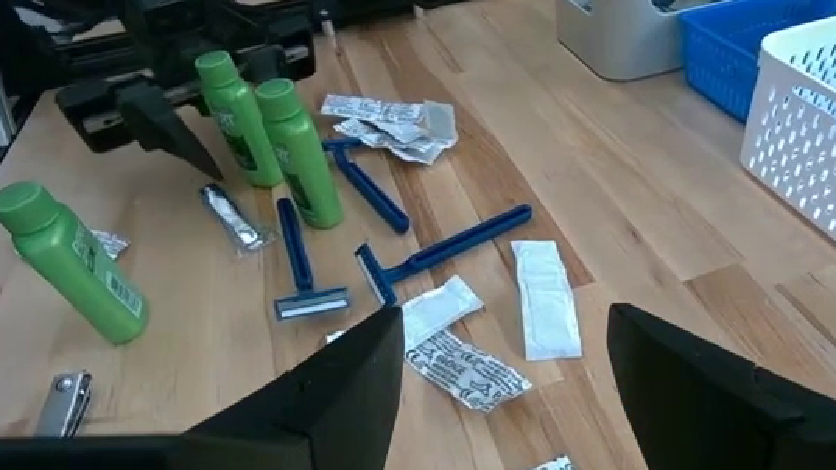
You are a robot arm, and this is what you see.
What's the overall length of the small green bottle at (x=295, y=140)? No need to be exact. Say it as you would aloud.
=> Ten centimetres
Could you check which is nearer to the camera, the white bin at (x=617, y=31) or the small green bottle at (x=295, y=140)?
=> The small green bottle
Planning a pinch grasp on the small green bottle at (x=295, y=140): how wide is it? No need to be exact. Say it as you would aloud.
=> Three centimetres
